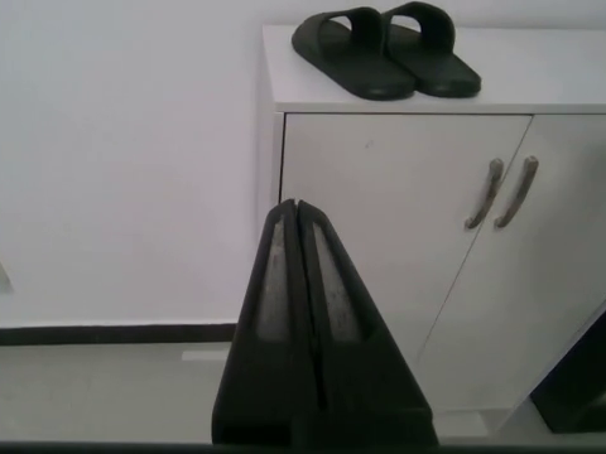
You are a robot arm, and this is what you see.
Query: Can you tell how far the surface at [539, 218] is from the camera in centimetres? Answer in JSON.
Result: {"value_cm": 57.9}
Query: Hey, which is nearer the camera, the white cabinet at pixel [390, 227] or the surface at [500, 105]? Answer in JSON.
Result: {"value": "surface at [500, 105]"}
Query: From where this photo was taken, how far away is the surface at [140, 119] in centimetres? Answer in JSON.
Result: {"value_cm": 70.8}
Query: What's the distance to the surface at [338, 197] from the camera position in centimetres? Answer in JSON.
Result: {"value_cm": 49.6}
